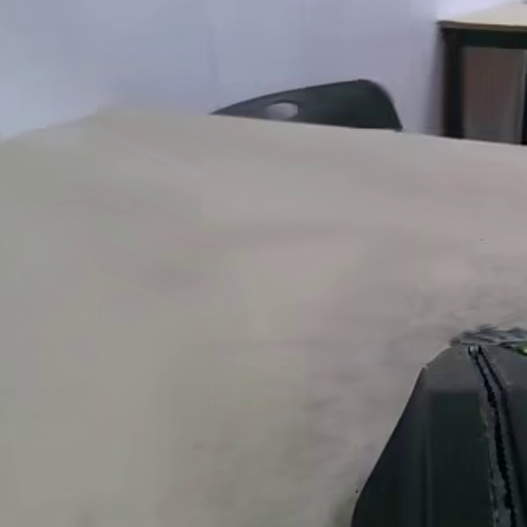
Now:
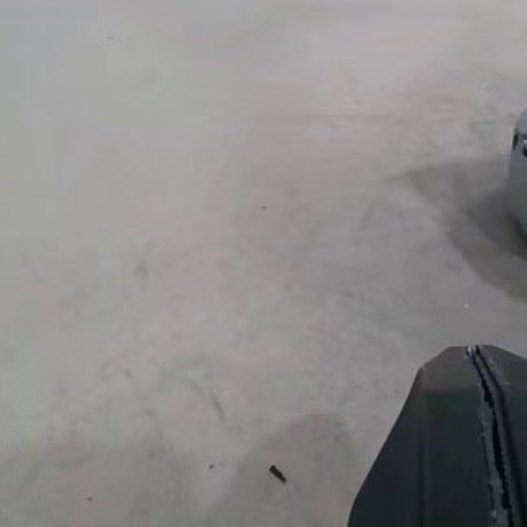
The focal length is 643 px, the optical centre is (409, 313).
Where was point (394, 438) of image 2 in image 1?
on the gripper
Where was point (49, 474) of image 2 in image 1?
out of view
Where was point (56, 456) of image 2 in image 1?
out of view
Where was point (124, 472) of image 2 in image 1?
out of view
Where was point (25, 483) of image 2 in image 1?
out of view
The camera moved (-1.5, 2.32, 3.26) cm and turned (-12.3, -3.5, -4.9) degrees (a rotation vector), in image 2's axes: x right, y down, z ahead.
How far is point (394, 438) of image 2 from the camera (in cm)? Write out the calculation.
In image 1: it moves with the camera, so can't triangulate
Estimated depth ≈ 7.6 cm
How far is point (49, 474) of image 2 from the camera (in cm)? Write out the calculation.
In image 1: out of view, so can't triangulate
Estimated depth ≈ 12.6 cm
